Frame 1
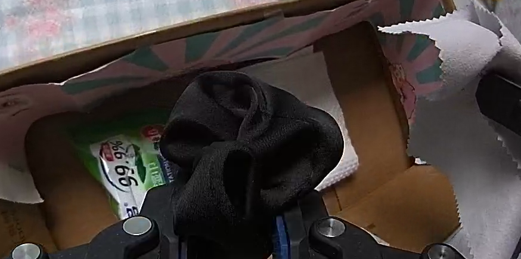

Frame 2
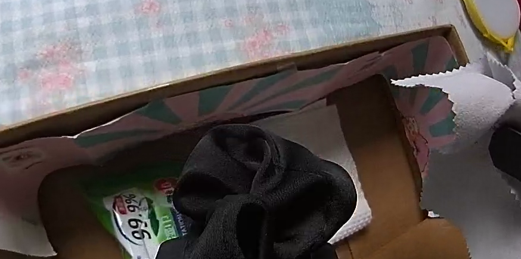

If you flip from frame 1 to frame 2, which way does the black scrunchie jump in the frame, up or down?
down
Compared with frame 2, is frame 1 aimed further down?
yes
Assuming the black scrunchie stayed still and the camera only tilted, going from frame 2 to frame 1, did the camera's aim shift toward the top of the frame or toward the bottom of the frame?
toward the bottom of the frame
